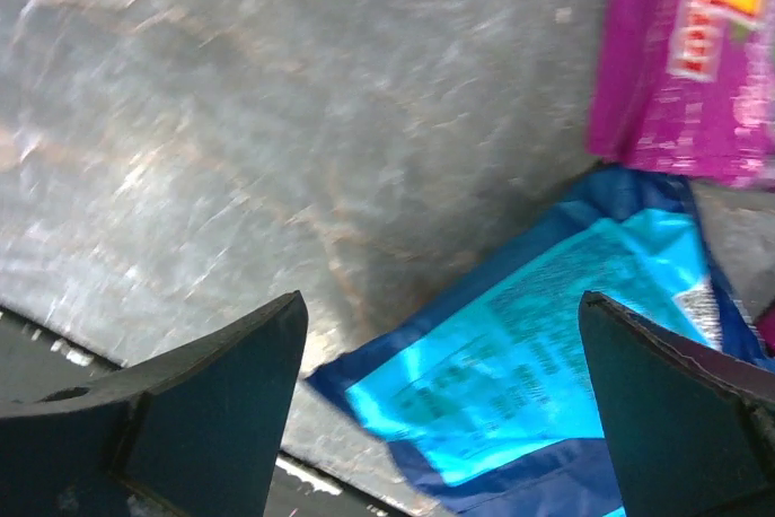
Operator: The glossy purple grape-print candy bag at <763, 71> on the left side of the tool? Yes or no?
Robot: No.
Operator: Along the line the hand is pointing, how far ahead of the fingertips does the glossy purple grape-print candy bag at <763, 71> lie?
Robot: 2.6in ahead.
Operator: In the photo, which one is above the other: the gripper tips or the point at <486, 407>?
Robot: The gripper tips appear above the point at <486, 407> in the photo.
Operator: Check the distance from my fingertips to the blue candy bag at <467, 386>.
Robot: Looks like 1.7in.
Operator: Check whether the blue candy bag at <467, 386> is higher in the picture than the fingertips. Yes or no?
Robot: No.
